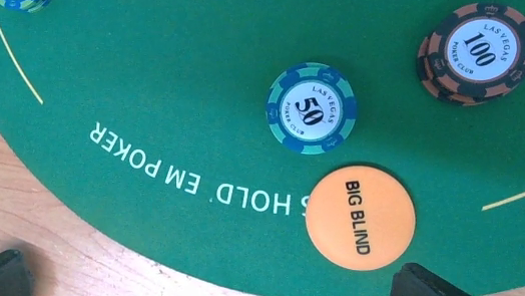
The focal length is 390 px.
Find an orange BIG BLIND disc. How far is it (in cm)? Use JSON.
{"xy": [361, 212], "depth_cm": 18.3}
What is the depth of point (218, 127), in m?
0.21
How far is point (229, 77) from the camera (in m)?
0.20
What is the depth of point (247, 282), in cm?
20.2
